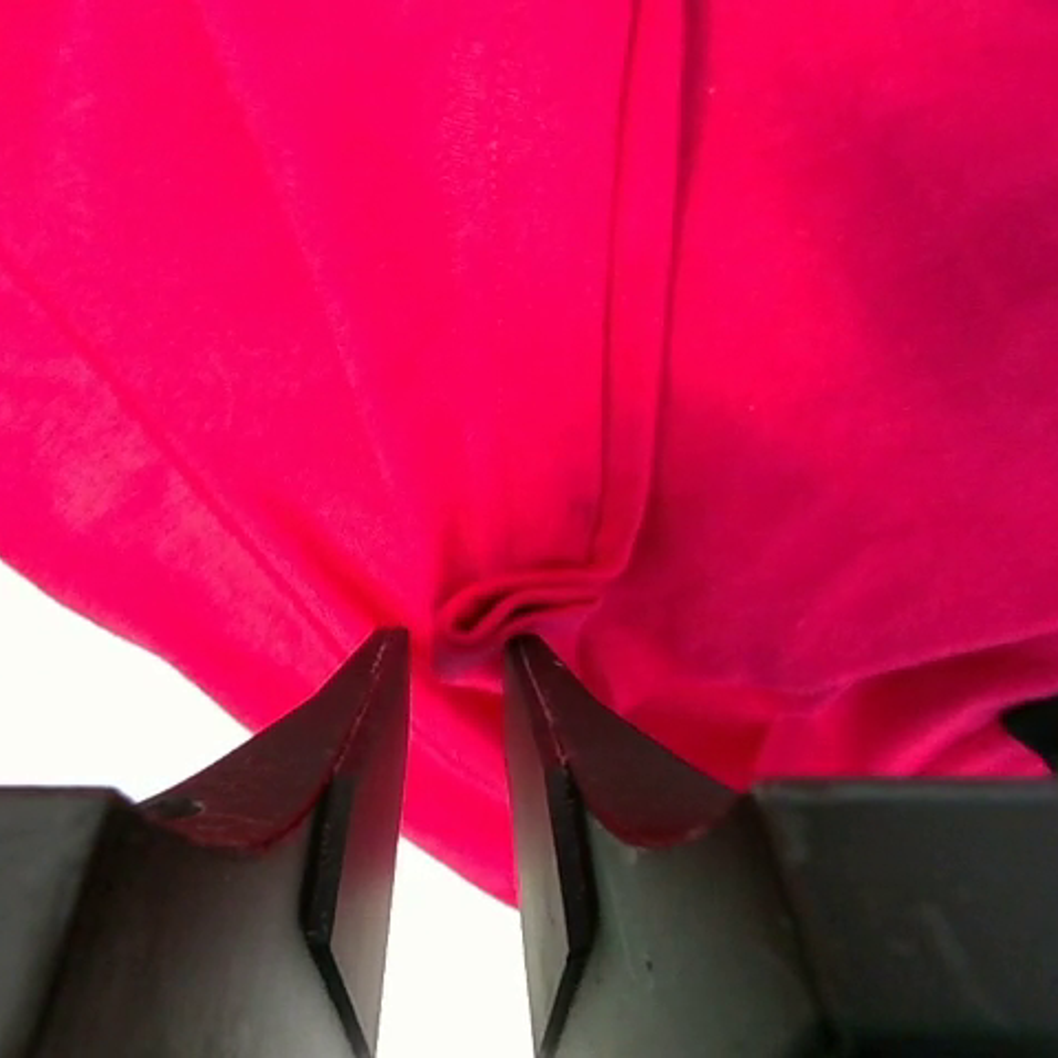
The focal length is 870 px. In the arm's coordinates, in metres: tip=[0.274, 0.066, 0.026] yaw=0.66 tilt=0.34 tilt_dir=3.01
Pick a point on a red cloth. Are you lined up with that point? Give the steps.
Red cloth: at (708, 342)
Going straight down, the gripper lands at: (461, 625)
Gap right in the picture ≈ 0.035 m
Gap up in the picture ≈ 0.053 m
Picture right, in the arm's axes = (cos(yaw), sin(yaw)) = (cos(0.66), sin(0.66)) = (0.790, 0.613)
Picture up, in the arm's axes = (-sin(yaw), cos(yaw)) = (-0.613, 0.790)
Move = gap right × picture right + gap up × picture up = 0.035 × (0.790, 0.613) + 0.053 × (-0.613, 0.790) = (-0.005, 0.063) m
New position = tip + move = (0.274, 0.066) + (-0.005, 0.063) = (0.269, 0.129) m
Distance to move = √((-0.005)² + 0.063²) = 0.063 m
Lined up (within 0.02 m)? 0.063 ≥ 0.02, so no
